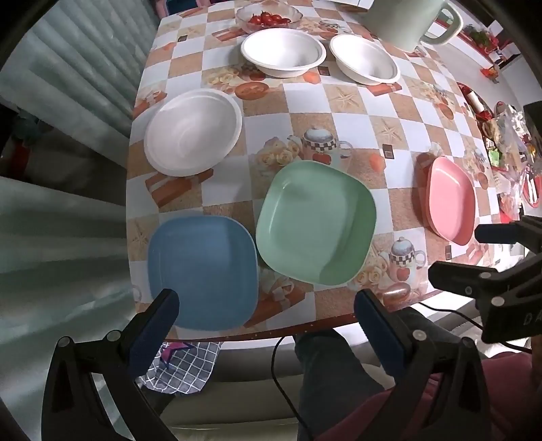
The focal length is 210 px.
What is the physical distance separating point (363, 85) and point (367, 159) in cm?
14.9

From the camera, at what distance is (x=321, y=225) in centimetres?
26.5

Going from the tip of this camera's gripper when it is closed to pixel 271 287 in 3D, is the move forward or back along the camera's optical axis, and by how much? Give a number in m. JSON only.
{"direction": "forward", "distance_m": 0.134}

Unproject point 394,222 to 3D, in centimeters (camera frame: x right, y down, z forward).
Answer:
(18.7, -1.0, 26.5)

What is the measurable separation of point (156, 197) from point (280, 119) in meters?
0.21

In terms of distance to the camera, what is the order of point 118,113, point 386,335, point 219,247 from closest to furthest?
1. point 386,335
2. point 219,247
3. point 118,113

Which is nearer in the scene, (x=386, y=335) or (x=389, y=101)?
(x=386, y=335)

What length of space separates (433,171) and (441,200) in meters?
0.05

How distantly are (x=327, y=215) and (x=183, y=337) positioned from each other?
264 millimetres

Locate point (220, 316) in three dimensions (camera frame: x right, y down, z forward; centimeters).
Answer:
(-5.7, 10.6, 23.5)

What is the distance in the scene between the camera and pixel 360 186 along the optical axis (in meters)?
0.25

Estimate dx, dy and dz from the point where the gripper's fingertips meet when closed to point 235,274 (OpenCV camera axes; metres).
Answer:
(-0.037, 0.019, 0.111)

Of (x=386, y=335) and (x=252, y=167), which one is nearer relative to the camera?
(x=386, y=335)

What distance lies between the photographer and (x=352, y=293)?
26.4 centimetres

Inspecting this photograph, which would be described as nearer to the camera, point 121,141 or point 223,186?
point 223,186

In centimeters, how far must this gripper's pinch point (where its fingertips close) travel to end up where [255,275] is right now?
11.0

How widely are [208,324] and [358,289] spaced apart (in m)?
0.20

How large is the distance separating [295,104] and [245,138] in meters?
0.09

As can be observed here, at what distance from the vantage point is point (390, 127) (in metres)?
0.27

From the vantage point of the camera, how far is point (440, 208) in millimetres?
263

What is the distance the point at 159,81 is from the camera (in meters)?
0.26

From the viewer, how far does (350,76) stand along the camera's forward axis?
0.842 ft

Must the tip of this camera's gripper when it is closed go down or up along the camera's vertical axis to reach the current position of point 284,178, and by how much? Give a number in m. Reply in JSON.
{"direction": "up", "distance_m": 0.100}

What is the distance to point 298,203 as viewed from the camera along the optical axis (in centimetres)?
26.6

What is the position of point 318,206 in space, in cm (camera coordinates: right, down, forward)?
(6.7, -3.0, 26.5)

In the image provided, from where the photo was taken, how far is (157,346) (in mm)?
76

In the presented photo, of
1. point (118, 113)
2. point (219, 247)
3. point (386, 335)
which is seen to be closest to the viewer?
point (386, 335)
